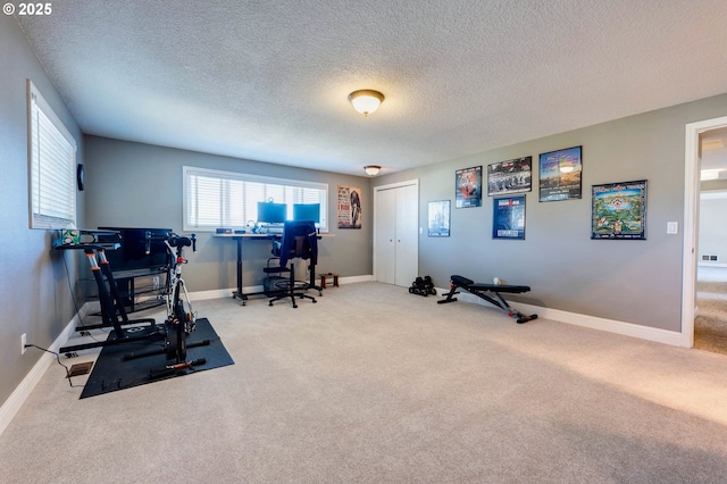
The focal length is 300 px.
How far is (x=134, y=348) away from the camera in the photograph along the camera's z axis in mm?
2891

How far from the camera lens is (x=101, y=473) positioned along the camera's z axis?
1365 millimetres

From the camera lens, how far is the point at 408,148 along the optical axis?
186 inches

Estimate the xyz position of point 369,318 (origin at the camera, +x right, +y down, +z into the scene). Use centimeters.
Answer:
(8, 100, 394)

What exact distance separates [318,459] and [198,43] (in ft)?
8.96

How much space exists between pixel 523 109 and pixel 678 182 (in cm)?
170

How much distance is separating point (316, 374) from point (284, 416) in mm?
563

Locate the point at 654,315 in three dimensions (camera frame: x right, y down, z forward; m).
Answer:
(3.09, 0.78, 3.21)

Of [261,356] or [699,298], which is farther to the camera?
[699,298]

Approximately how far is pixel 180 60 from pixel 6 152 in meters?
1.26

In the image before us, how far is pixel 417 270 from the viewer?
6.03 m

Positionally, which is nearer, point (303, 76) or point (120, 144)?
point (303, 76)

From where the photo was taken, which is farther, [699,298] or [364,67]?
[699,298]

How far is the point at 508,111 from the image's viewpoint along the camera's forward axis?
10.8 feet

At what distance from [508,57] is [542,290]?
307cm

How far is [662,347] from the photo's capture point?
302cm

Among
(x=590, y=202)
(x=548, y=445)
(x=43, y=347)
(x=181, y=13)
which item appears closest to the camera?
(x=548, y=445)

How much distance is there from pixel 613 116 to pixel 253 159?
5.21 metres

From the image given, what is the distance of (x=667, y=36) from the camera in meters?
2.03

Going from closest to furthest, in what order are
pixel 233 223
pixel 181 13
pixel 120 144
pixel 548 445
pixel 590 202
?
1. pixel 548 445
2. pixel 181 13
3. pixel 590 202
4. pixel 120 144
5. pixel 233 223

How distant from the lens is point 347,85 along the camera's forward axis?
109 inches

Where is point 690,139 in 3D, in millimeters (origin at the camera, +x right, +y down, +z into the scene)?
(3230, -1017, 2994)

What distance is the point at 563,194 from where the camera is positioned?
12.8 feet
